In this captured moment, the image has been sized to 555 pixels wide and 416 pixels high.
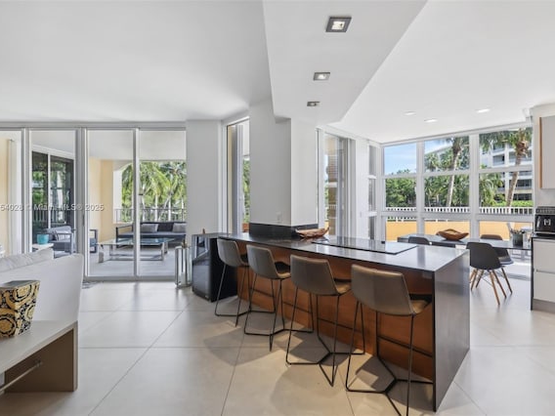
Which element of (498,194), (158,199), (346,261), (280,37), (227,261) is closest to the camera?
(280,37)

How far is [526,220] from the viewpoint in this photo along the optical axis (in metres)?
4.91

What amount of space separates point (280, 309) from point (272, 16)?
2986mm

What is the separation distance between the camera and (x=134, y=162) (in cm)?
531

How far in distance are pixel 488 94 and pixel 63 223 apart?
6.95 meters

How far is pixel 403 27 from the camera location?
176 centimetres

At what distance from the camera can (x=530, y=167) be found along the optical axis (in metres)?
4.80

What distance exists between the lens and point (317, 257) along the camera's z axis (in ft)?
9.77

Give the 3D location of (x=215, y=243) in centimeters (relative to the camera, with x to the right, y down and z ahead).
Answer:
(-87, 51, 418)

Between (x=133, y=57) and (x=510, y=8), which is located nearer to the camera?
(x=510, y=8)

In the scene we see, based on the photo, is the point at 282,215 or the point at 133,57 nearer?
the point at 133,57

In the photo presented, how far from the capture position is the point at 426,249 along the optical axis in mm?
2685

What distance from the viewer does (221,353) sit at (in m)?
2.68

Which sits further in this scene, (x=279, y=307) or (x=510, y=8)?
(x=279, y=307)

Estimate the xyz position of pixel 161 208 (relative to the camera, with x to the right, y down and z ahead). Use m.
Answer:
(-2.54, 0.01, 6.57)

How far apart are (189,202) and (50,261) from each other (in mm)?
2470

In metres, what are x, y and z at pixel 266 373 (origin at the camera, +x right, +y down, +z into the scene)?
(-0.09, 1.33, 2.35)

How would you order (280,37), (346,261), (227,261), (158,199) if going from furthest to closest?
(158,199), (227,261), (346,261), (280,37)

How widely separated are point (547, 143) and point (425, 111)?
5.06 feet

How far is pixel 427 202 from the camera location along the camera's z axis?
20.0ft

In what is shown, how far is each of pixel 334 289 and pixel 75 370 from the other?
200 centimetres

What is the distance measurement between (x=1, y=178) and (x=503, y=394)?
7.71 meters

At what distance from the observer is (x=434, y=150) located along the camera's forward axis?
595 cm
